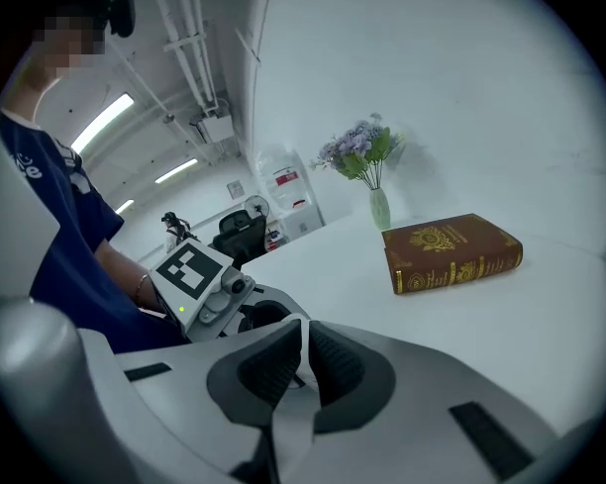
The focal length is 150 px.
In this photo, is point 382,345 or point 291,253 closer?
point 382,345

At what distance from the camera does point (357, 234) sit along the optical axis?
505 mm

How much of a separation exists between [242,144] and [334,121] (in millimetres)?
4298

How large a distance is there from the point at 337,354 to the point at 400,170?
54.7 cm

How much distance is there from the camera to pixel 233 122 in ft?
9.208

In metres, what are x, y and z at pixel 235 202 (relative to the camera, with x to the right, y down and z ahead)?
(-2.372, -1.396, 4.922)

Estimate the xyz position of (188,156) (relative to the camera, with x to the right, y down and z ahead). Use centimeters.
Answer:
(-335.2, -252.4, 345.8)

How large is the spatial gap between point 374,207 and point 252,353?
0.476 m

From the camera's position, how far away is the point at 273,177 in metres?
1.106

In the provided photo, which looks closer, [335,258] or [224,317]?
[224,317]

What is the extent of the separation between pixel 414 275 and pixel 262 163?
1.223 m

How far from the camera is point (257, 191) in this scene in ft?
16.906

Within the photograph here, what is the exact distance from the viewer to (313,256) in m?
0.471

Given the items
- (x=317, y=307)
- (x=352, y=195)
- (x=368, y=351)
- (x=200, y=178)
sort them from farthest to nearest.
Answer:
(x=200, y=178)
(x=352, y=195)
(x=317, y=307)
(x=368, y=351)

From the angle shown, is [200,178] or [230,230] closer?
[230,230]

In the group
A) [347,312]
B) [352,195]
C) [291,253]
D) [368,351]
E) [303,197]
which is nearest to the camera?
[368,351]

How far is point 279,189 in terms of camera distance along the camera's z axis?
1144mm

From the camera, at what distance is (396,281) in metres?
0.196

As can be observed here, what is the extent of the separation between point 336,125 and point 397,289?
27.84 inches

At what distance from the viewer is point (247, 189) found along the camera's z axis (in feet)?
16.473

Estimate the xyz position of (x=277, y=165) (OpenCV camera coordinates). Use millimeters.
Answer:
(-195, -591, 1086)

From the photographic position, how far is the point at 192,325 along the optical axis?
12.2 centimetres

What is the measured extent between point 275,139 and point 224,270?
1.631m
